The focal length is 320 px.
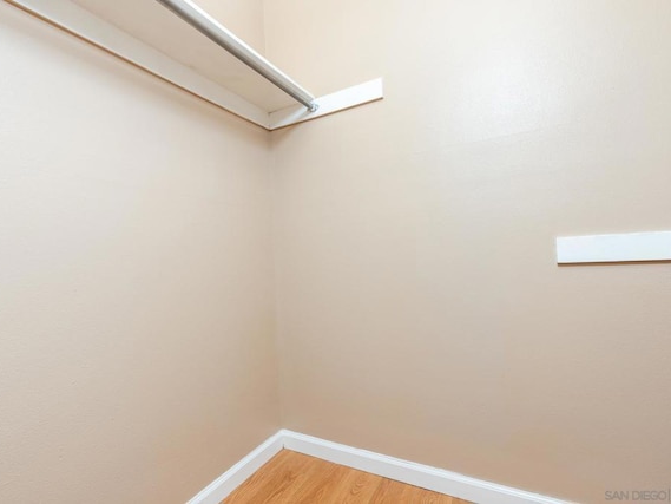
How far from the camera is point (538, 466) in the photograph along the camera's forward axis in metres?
1.41

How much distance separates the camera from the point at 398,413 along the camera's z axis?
1679 millimetres

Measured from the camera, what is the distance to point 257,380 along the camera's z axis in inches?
71.5

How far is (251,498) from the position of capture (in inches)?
59.8

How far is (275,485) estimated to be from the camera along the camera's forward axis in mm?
1609

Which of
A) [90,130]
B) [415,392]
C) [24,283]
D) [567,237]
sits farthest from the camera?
[415,392]

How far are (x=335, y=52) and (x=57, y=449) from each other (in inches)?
84.9

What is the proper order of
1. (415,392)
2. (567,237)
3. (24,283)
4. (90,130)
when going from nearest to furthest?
(24,283) < (90,130) < (567,237) < (415,392)

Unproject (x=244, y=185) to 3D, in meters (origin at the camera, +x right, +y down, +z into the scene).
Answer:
(-0.53, -0.38, 1.82)

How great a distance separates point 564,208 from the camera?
4.51 ft

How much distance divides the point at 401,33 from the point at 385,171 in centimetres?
71

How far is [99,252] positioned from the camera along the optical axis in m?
1.12

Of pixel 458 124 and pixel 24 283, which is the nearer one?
pixel 24 283

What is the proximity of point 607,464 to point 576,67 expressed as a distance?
1.59 meters

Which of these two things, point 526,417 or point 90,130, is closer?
point 90,130

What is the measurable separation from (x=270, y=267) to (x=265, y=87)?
102 centimetres

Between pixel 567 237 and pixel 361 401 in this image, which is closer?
pixel 567 237

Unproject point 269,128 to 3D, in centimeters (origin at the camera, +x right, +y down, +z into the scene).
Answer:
(-42, -78, 200)

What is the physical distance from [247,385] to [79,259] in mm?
1052

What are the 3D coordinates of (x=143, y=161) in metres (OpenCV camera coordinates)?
(-0.80, -0.38, 1.29)

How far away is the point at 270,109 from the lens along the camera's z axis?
1.95 metres

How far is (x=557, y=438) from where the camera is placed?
138 cm

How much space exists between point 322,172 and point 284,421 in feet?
5.07
